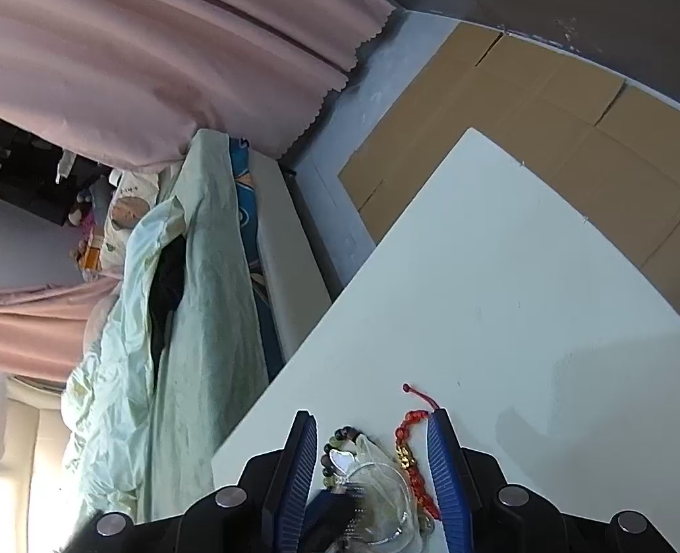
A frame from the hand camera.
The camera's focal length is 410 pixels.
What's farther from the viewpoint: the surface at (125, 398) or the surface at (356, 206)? the surface at (356, 206)
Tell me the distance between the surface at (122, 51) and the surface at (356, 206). around 106.8 centimeters
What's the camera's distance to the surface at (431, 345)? around 22.7 centimeters
